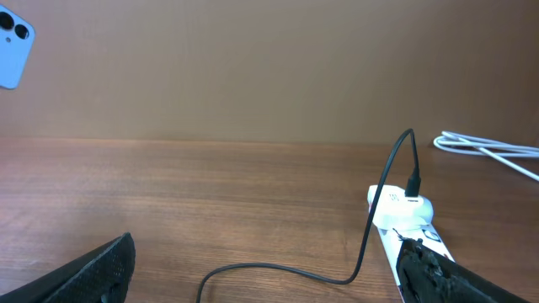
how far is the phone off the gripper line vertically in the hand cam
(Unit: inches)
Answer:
up 2.6 inches
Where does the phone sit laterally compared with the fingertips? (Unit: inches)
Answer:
left 9.0 inches
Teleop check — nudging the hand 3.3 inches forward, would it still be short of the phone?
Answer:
yes
